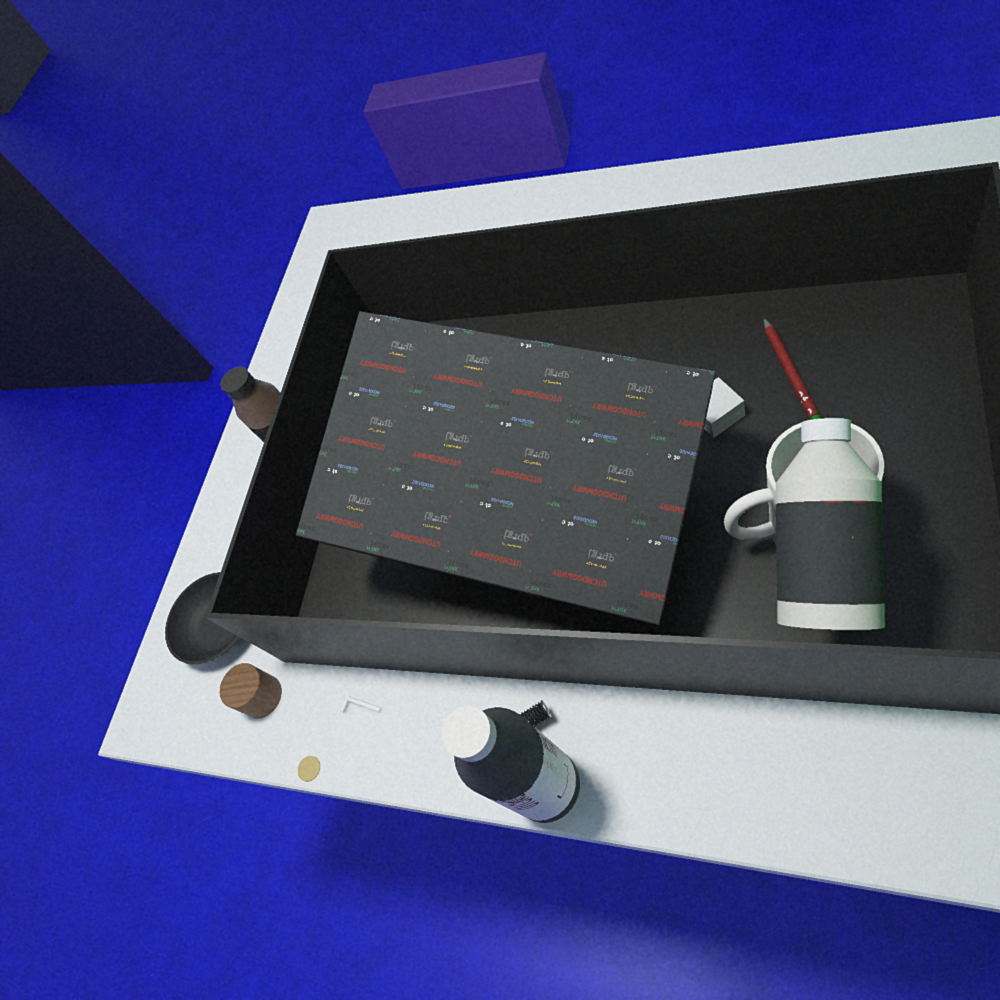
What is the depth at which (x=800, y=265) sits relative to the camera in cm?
73.9

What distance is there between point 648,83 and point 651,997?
6.145 ft

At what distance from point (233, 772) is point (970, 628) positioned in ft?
2.00

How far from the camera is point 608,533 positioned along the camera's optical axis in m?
0.59

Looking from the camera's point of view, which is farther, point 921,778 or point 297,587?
point 297,587

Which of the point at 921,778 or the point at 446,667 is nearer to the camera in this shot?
the point at 921,778

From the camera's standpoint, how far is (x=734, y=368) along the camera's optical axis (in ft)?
2.44

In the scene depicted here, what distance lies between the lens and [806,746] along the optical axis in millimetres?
577

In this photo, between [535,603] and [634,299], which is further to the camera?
[634,299]

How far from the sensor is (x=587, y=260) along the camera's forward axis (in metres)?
0.78

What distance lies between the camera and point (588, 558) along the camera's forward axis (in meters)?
0.59

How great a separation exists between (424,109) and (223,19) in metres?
1.50

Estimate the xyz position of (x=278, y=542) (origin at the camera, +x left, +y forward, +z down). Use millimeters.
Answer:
(203, 734, 39)

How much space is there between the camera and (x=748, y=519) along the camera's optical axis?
669mm

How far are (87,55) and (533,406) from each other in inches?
128.41

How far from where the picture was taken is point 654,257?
0.76 meters

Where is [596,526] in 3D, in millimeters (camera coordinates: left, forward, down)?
(-72, 594, 20)
